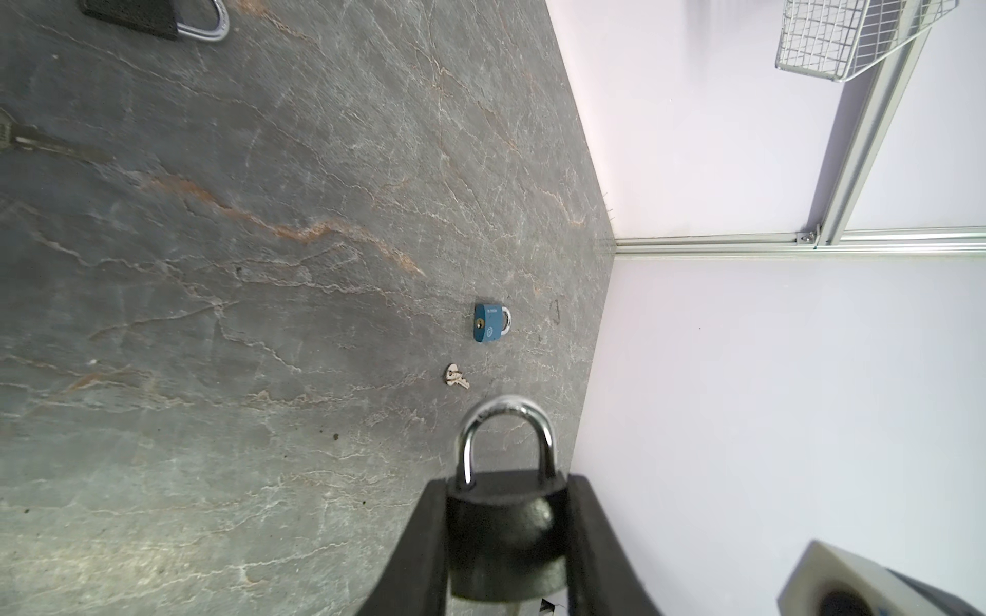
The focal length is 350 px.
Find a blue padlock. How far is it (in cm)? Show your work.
Pixel: (489, 322)
Opposite edges: (489, 341), (491, 304)
Apparent span = sqrt((491 - 489)^2 + (341 - 304)^2) = 37 px
Actual span ≈ 3.8 cm
Depth = focal length * actual span / apparent span = 350 * 3.8 / 37 = 35.9 cm
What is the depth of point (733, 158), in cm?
61.2
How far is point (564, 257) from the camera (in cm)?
56.8
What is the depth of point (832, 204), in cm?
58.4
